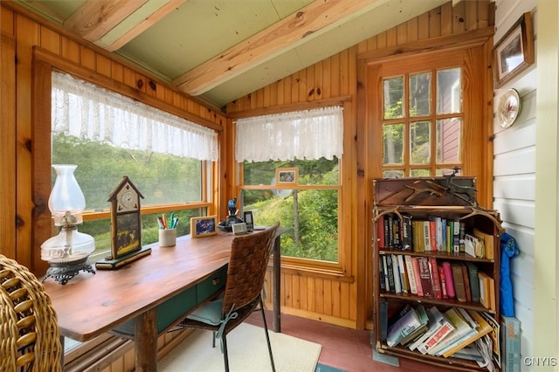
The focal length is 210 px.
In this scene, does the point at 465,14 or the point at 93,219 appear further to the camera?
the point at 465,14

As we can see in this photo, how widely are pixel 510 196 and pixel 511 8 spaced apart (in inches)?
46.2

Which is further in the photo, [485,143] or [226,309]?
[485,143]

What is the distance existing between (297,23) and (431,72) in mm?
1180

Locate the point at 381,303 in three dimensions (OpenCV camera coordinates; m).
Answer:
(0.76, 0.88, 1.61)

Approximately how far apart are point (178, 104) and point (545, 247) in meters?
2.44

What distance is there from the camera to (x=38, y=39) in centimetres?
99

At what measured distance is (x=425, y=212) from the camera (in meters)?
1.55

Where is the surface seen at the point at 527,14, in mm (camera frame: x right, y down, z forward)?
(1351, -933, 1168)

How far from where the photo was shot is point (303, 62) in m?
1.95

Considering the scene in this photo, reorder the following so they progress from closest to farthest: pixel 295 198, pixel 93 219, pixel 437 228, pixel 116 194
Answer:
1. pixel 116 194
2. pixel 93 219
3. pixel 437 228
4. pixel 295 198

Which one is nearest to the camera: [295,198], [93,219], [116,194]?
[116,194]

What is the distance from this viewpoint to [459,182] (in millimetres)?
1507

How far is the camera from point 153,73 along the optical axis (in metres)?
1.54

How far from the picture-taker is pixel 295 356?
156 centimetres

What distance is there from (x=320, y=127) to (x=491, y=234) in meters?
1.43

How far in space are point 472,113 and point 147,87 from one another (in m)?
2.40

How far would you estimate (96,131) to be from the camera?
120cm

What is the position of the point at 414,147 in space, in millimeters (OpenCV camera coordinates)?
(1122, -323, 1787)

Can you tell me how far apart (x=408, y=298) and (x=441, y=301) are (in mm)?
198

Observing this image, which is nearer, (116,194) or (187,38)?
(116,194)

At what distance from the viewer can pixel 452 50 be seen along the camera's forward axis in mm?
1667

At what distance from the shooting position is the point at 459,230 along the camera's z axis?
4.86 feet
